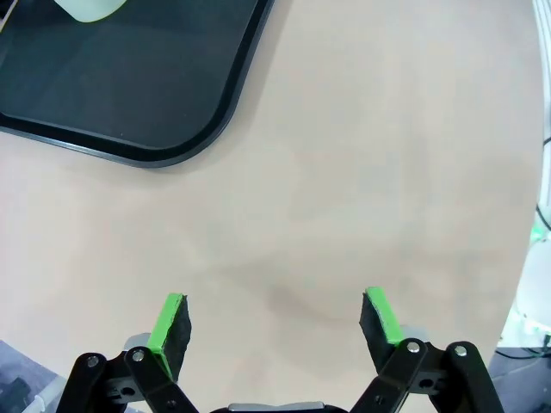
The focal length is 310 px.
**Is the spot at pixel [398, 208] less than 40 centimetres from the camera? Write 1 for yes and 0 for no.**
1

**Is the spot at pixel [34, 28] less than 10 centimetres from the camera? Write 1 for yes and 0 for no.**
0

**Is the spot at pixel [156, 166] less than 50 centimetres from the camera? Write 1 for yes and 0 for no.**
1

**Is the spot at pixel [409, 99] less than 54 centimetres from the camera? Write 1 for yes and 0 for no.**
1

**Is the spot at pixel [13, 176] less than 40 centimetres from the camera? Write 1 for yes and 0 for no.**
1

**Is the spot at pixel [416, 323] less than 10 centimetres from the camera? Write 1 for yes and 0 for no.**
0

